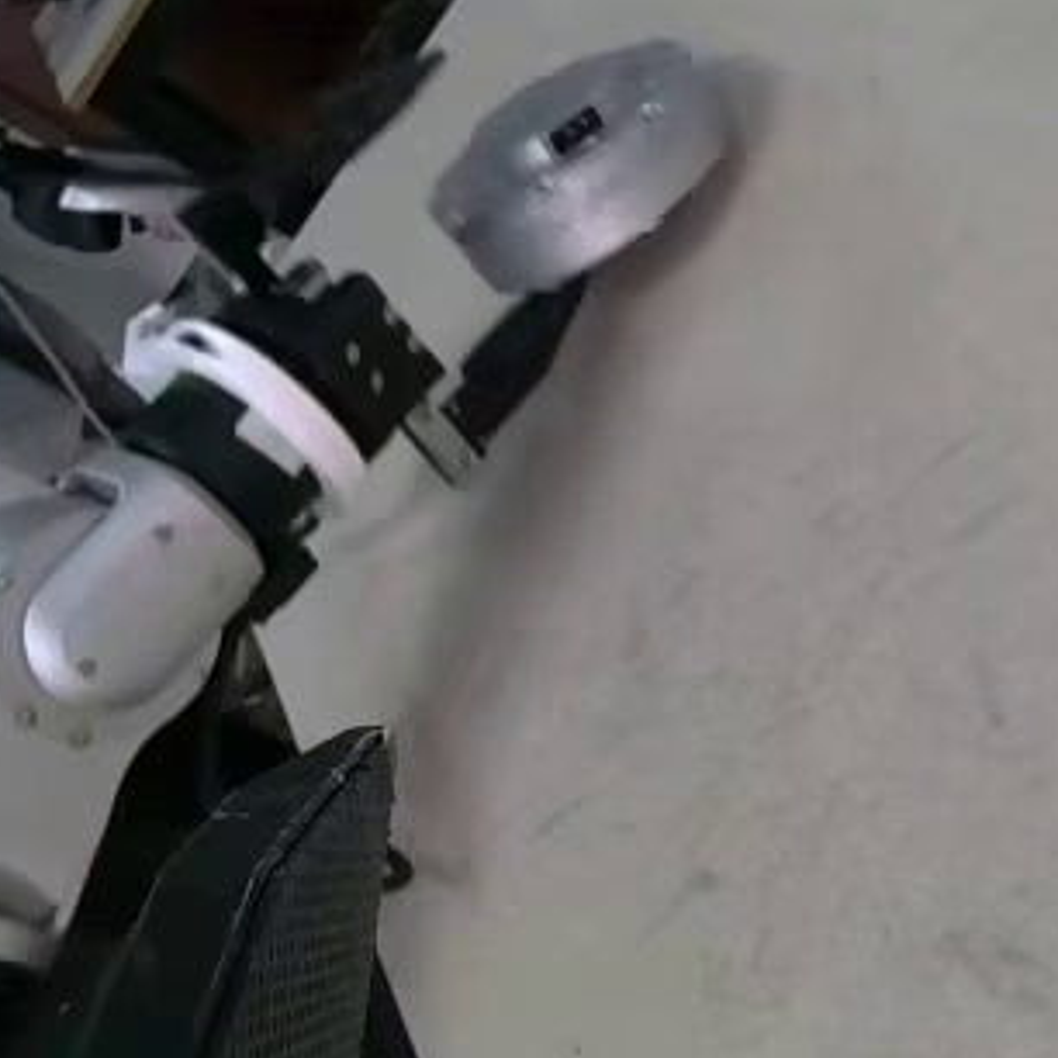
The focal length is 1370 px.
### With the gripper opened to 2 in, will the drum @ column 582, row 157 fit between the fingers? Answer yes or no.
No.

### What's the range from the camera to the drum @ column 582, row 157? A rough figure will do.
39 cm.

